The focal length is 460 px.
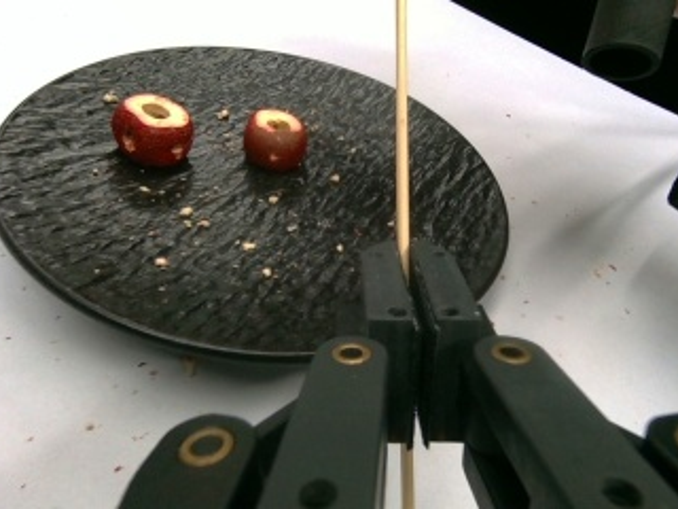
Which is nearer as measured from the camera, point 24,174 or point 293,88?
point 24,174

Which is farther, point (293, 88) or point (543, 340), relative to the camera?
point (293, 88)

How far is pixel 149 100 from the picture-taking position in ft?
0.638

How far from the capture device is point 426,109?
260 millimetres

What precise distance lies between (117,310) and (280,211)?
0.082 m

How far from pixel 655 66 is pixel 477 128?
169 mm

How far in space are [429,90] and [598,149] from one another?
130 mm

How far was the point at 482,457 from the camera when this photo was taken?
0.235 feet

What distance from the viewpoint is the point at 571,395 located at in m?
0.059

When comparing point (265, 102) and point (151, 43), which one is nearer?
point (265, 102)

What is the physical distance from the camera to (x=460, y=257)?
0.596 ft

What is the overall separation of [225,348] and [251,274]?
0.040 metres

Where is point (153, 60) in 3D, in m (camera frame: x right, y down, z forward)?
(-0.095, -0.100, 0.240)

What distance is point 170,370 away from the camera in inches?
5.69

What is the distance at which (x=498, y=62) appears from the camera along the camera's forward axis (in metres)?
0.412

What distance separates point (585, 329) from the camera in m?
0.193

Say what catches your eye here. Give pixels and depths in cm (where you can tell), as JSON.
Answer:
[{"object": "thin wooden skewer", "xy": [403, 138]}, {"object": "black plate", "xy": [64, 255], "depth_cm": 14.2}]

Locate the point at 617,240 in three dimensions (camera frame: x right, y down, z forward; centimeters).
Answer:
(15.3, -0.8, 24.6)
